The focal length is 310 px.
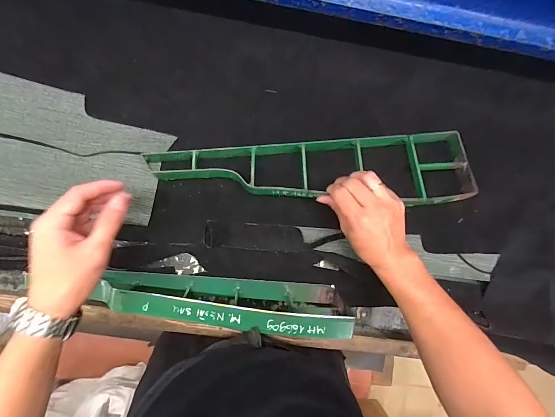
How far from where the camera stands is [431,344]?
373 millimetres

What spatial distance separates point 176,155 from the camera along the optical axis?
1.461 ft

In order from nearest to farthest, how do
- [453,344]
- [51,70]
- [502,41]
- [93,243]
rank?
1. [93,243]
2. [453,344]
3. [502,41]
4. [51,70]

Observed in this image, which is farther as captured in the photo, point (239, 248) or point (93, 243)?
point (239, 248)

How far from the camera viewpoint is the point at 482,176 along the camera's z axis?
50.7cm

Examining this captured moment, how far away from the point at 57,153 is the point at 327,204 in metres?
0.399

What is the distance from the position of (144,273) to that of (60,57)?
338mm

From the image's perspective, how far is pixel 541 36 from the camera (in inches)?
15.63

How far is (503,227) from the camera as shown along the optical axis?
1.694 feet

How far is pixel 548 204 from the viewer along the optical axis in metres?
0.509

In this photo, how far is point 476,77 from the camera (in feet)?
1.631

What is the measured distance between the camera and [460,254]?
51.0cm

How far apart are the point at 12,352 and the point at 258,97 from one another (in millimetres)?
416

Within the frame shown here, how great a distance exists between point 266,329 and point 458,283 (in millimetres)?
347

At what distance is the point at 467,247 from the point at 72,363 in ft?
5.211

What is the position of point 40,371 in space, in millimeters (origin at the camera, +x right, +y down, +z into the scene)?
(-226, 155, 295)

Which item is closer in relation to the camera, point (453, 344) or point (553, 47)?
point (453, 344)

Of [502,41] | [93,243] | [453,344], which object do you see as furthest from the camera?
[502,41]

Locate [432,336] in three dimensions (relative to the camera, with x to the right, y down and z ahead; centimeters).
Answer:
(18.6, 15.3, 37.1)

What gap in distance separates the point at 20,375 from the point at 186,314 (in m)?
0.175

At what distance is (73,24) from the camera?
16.95 inches

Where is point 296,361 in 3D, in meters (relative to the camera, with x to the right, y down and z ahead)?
(0.026, 0.201, 0.407)

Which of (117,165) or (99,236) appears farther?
(117,165)
